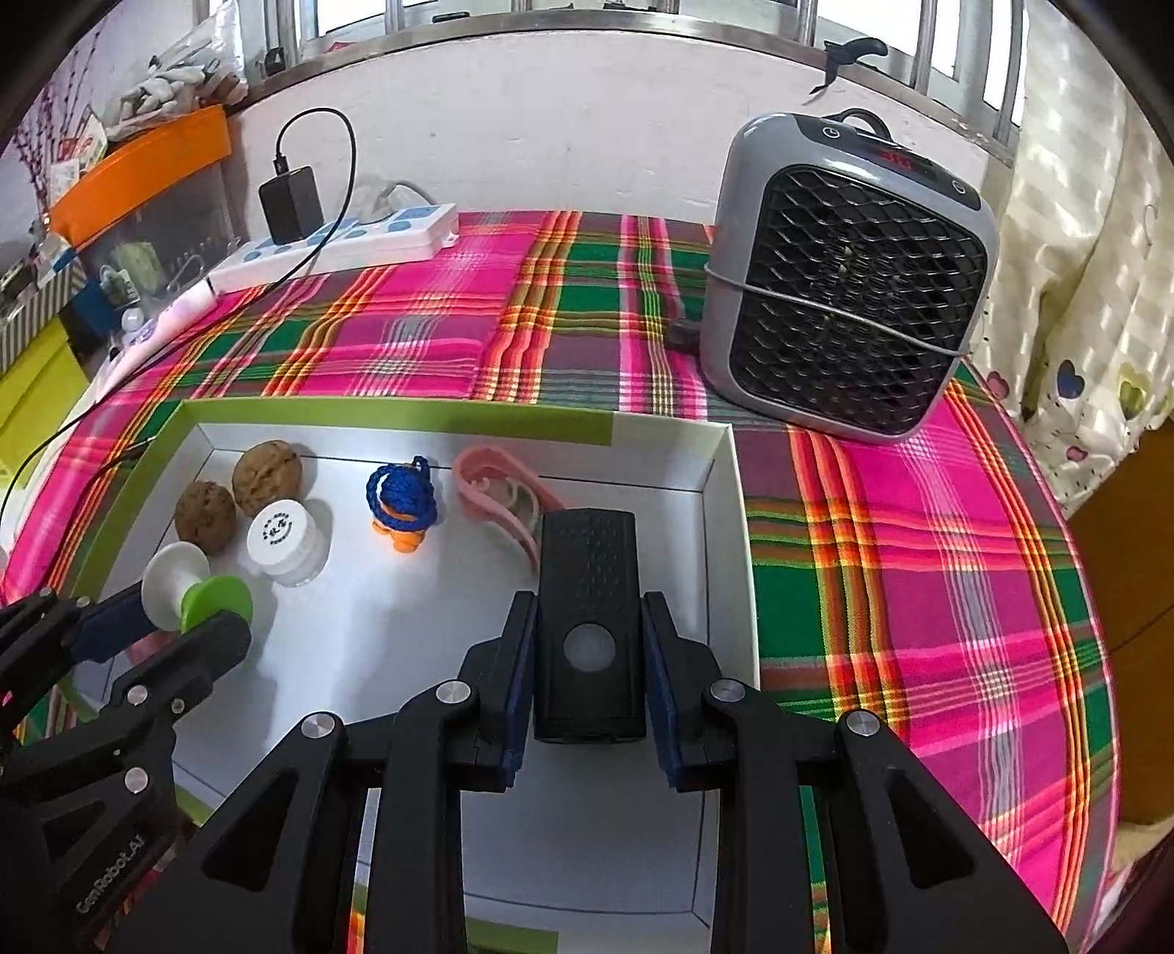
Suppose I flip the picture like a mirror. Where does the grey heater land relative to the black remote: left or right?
Left.
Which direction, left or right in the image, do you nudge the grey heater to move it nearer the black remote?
Left.
